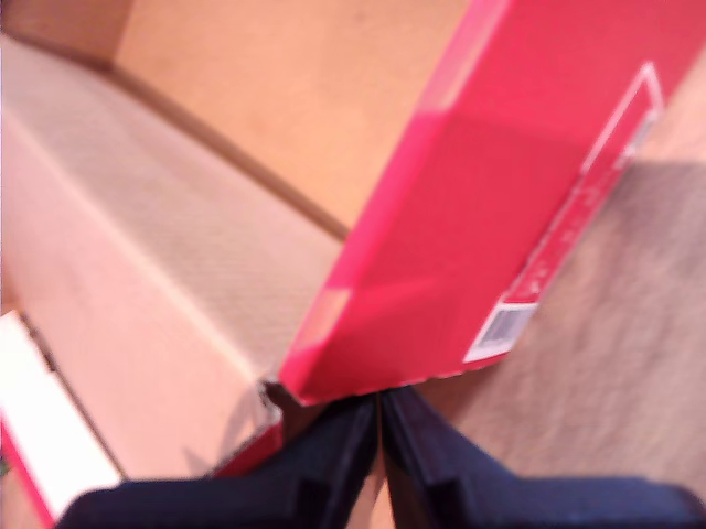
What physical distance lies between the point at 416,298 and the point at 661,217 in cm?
10.1

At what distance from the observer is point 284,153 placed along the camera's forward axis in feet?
0.805

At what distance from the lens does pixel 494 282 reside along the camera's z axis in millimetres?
117

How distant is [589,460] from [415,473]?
0.104 meters

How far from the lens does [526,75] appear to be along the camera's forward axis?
0.079 m

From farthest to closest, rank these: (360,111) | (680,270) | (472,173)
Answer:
(360,111)
(680,270)
(472,173)

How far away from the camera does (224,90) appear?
0.275 metres

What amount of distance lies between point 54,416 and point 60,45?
0.225m

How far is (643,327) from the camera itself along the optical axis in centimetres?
15.4

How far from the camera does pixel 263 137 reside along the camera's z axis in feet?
0.835

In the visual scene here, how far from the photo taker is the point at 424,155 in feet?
0.241

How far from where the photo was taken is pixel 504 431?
17.5cm

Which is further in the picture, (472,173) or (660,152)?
(660,152)

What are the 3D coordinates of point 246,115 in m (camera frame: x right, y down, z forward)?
(-0.063, -0.084, 0.263)

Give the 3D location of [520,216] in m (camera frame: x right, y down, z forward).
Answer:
(0.033, -0.012, 0.106)

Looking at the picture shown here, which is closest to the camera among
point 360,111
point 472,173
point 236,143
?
point 472,173

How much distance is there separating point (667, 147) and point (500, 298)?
79mm

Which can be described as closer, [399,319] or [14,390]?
[399,319]

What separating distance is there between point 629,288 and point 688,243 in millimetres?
21

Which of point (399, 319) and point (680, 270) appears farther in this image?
point (680, 270)

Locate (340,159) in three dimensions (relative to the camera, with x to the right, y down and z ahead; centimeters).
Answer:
(-1.1, -5.2, 22.5)

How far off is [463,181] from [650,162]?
4.06 inches

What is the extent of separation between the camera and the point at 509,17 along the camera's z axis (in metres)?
0.069
